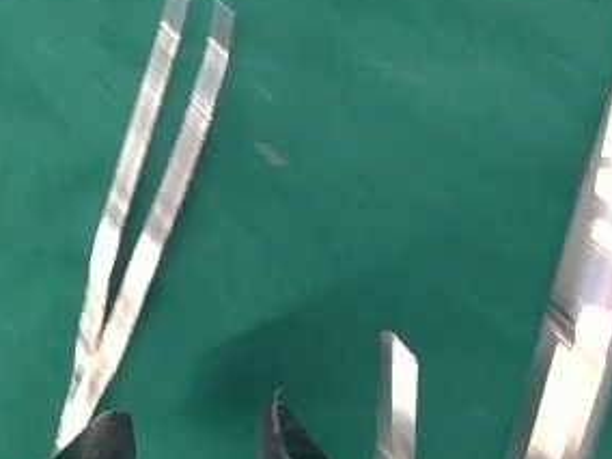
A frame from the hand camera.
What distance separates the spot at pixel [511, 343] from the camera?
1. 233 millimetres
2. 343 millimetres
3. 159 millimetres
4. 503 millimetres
3.
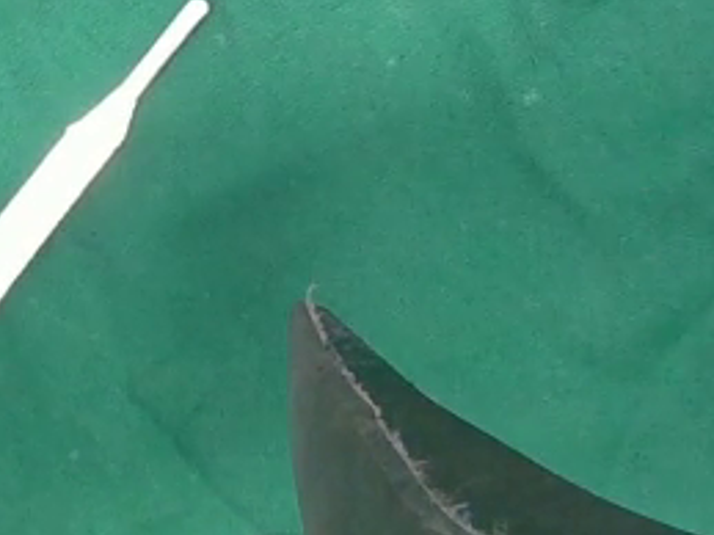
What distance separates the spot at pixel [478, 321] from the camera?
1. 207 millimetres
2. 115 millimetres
1.
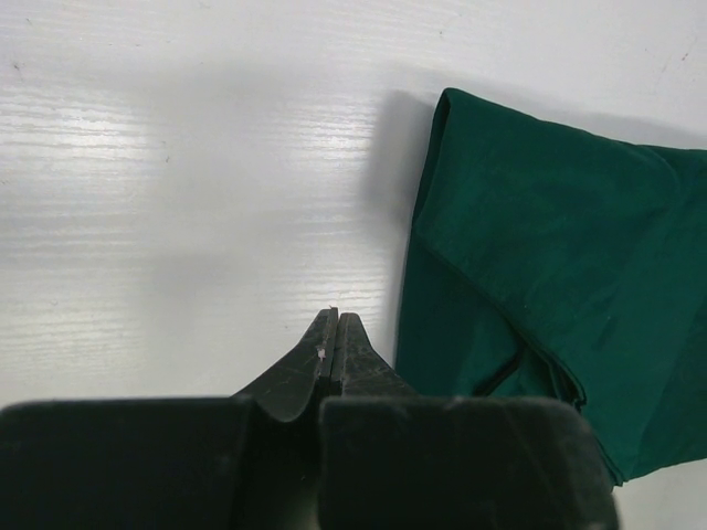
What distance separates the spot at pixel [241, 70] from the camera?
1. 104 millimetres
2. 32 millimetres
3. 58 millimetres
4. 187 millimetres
4.
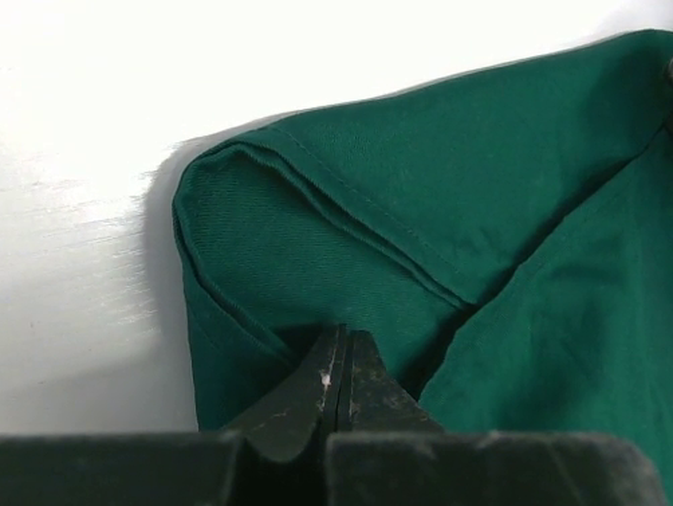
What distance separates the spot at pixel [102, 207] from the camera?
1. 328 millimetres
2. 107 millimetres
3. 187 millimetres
2.
